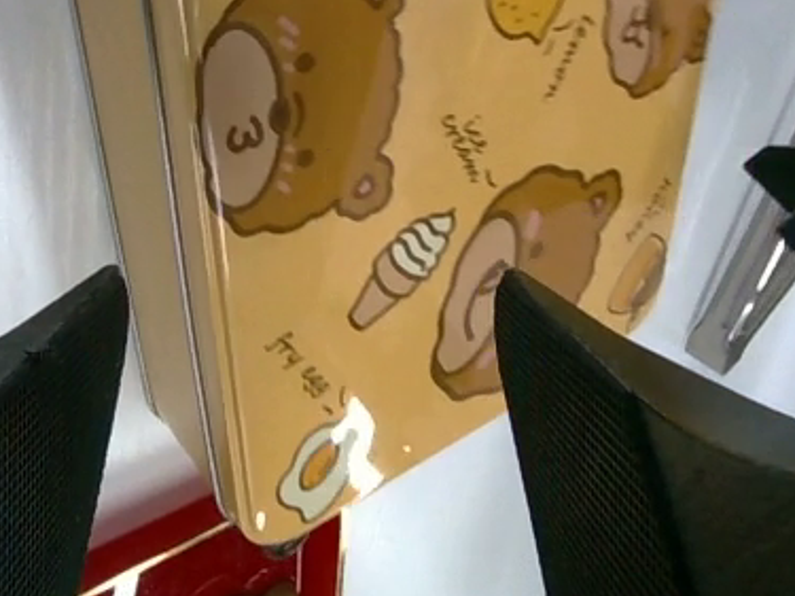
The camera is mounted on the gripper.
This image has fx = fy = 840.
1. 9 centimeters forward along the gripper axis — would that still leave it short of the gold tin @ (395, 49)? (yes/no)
no
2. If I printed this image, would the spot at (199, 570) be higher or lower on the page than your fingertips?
lower
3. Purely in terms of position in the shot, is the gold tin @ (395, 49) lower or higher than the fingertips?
higher
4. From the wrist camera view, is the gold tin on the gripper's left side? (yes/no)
no
